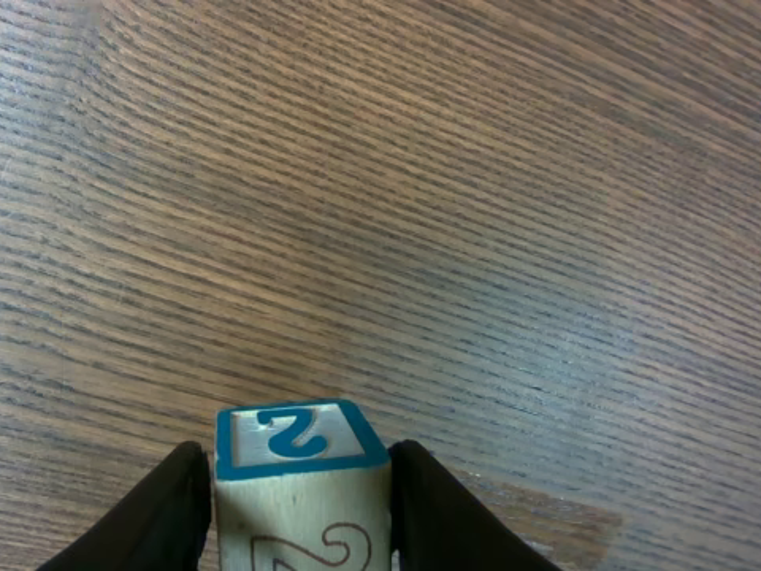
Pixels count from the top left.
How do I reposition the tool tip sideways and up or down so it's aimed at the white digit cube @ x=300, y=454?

0.000m to the right, then 0.010m up

